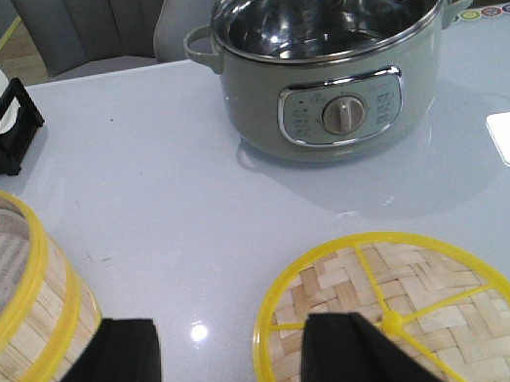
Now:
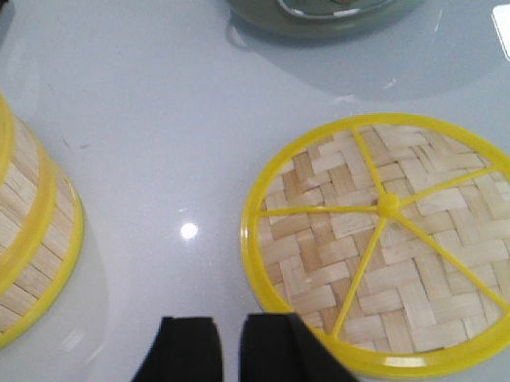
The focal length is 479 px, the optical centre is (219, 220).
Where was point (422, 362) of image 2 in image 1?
out of view
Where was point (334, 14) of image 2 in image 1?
[334, 143]
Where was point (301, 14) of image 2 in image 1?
[304, 143]
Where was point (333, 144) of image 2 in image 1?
[338, 261]
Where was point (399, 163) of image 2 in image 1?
[399, 280]
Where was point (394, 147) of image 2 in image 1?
[394, 265]
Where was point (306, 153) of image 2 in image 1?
[312, 269]
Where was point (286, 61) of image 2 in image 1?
[291, 182]
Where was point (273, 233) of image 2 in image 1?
[284, 347]
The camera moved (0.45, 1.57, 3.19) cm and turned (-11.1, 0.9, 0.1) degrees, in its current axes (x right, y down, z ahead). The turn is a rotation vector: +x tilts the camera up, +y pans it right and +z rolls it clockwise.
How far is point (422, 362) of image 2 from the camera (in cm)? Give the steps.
Same point in image 1: out of view, so can't triangulate
Depth ≈ 30.7 cm
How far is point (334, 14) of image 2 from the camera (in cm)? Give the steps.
Same point in image 1: (334, 143)
Lens distortion: small
Corrected for the turn = (334, 143) rotated by (11.1, -0.9, -0.1) degrees = (332, 44)
Shift in y = 44 - 14 = 30 px
Pixels from centre = 44 - 220 = -176 px
Depth = (focal length * move down - pixels from centre * move ahead) / shift = (479 * 1.57 - (-176) * 3.19) / 30 = (752.03 - (-561.44)) / 30 = 1313.47 / 30 = 43.8 cm
